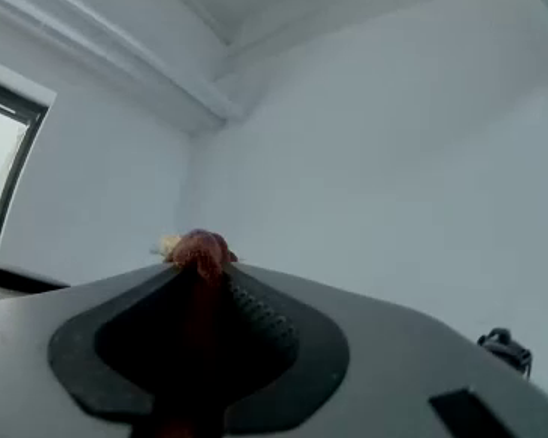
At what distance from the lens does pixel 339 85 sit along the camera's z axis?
116.7cm

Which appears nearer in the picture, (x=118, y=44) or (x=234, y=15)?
(x=118, y=44)

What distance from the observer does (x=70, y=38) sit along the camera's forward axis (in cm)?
55.9

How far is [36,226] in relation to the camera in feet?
2.509

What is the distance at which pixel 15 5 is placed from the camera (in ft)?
0.833

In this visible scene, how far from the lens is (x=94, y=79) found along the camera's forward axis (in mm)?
894

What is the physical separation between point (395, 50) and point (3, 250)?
229.0cm

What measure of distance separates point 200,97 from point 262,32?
40.33 inches

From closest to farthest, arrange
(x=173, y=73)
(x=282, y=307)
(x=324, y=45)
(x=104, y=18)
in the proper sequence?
1. (x=282, y=307)
2. (x=104, y=18)
3. (x=173, y=73)
4. (x=324, y=45)

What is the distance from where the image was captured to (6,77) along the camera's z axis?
48.8 centimetres

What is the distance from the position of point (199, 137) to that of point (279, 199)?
89.1 centimetres

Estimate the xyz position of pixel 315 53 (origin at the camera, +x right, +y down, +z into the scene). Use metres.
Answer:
(0.341, -1.043, 1.276)

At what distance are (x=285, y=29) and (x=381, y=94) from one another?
105.8 cm

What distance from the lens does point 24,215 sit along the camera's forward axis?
705mm

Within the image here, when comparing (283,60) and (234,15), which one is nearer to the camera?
(283,60)

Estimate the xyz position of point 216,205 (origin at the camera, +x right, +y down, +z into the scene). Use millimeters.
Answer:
(-365, -78, 1440)

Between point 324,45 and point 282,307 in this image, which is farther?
point 324,45

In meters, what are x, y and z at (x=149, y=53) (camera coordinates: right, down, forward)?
(-0.597, -0.830, 0.822)

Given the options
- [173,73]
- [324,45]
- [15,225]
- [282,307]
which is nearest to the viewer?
[282,307]

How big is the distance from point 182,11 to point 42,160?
6.065ft

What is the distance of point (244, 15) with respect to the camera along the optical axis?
5.764 ft

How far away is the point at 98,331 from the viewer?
0.051m

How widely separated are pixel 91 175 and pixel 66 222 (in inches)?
11.89
